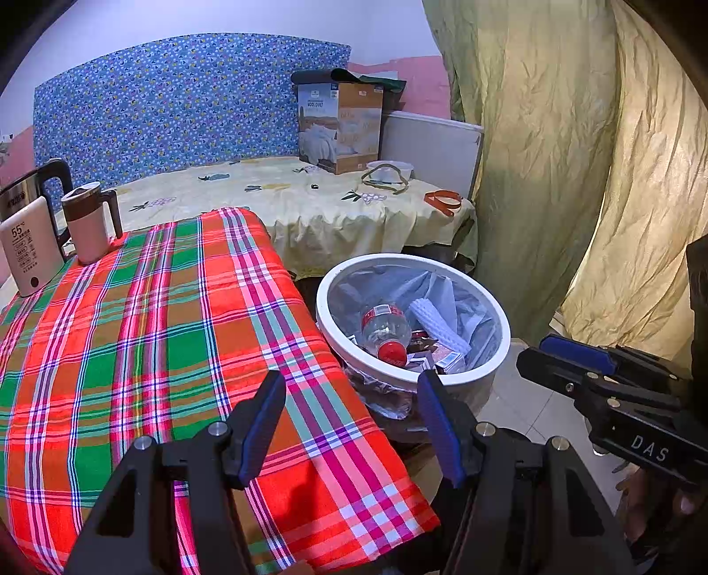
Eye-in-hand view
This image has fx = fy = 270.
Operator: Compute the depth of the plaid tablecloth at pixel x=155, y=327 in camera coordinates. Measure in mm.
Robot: 237 mm.
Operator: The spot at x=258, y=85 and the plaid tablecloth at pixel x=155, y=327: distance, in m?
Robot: 1.504 m.
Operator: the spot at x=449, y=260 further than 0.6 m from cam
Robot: Yes.
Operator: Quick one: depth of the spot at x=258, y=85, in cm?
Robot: 106.4 cm.
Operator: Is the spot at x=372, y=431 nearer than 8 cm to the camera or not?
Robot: No.
